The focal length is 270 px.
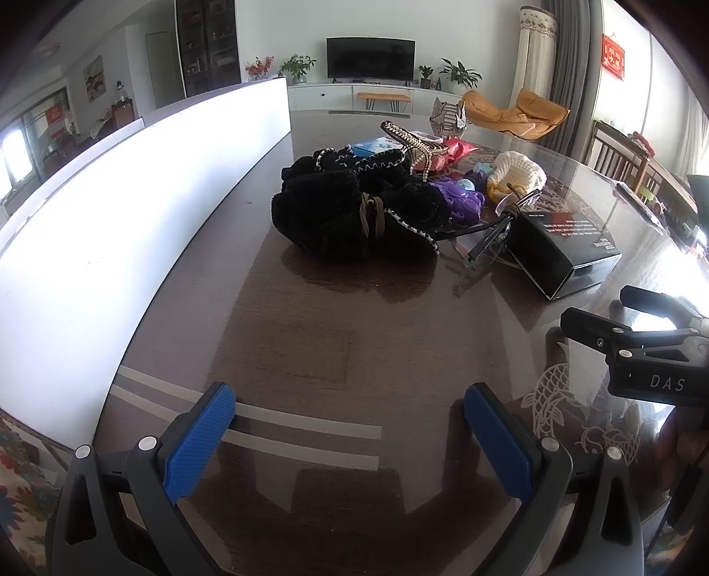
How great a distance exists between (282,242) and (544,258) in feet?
0.59

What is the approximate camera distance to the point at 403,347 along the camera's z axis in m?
0.13

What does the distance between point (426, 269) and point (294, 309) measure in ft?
0.28

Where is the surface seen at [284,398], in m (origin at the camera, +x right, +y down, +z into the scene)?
(-0.028, 0.041, 0.116)

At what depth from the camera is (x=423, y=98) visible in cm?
201.8

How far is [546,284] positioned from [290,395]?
0.17 meters

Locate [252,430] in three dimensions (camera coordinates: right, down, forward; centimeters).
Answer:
(-4.1, 5.4, 10.6)

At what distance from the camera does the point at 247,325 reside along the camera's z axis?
141 millimetres

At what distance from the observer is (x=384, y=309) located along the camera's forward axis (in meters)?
0.15

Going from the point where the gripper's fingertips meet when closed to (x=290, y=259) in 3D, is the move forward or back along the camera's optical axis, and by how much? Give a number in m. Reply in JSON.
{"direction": "forward", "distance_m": 0.043}

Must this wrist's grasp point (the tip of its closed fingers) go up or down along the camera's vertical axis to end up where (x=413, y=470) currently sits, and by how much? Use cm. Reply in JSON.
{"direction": "down", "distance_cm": 3.2}

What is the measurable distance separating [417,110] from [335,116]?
240.5 cm

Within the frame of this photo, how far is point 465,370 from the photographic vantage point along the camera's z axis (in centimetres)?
12.3

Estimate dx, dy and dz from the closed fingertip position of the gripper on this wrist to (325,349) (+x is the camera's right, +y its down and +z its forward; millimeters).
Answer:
(-10, -14, 1)

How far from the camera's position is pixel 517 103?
60.71 inches

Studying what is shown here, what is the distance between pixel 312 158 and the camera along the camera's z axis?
192 mm

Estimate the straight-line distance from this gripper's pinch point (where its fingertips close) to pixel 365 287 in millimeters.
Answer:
55

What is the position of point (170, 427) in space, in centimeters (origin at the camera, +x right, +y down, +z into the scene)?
(-5.9, 4.0, 7.1)

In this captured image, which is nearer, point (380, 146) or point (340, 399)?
point (340, 399)

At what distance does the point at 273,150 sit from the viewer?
318mm

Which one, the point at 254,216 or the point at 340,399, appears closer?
the point at 340,399

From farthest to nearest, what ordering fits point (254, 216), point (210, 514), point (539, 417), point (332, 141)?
point (332, 141) > point (254, 216) > point (539, 417) > point (210, 514)

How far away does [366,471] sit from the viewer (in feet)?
0.31

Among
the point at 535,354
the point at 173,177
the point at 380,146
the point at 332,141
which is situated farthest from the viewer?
the point at 332,141

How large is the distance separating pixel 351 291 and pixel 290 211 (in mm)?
63

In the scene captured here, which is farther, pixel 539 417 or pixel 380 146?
pixel 380 146

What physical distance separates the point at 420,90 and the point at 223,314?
2900 mm
